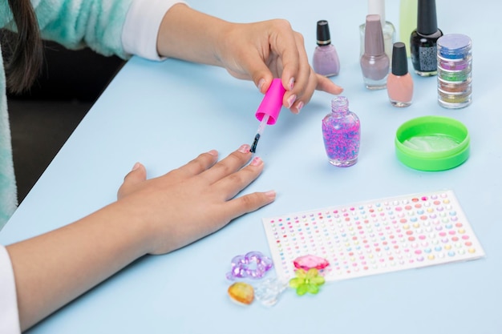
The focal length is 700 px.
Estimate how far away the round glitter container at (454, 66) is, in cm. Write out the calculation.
Opposite edges: (454, 33), (454, 108)
Physical span ≈ 10.3 cm
Span in the image = 108 − 33 = 75 px
Depth = focal length × physical span / span in the image = 700 × 10.3 / 75 = 96.1 cm
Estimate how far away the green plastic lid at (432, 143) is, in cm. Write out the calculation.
Opposite edges: (394, 142), (470, 142)
Physical span ≈ 9.9 cm
Span in the image = 470 − 394 = 76 px
Depth = focal length × physical span / span in the image = 700 × 9.9 / 76 = 91.2 cm
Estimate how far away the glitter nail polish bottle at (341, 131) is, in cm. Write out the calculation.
Opposite edges: (341, 96), (341, 167)
Physical span ≈ 9.1 cm
Span in the image = 167 − 96 = 71 px
Depth = focal length × physical span / span in the image = 700 × 9.1 / 71 = 89.7 cm
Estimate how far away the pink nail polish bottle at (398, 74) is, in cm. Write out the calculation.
Opposite edges: (400, 41), (399, 107)
Physical span ≈ 9.2 cm
Span in the image = √((400 − 399)² + (107 − 41)²) = 66 px
Depth = focal length × physical span / span in the image = 700 × 9.2 / 66 = 97.6 cm
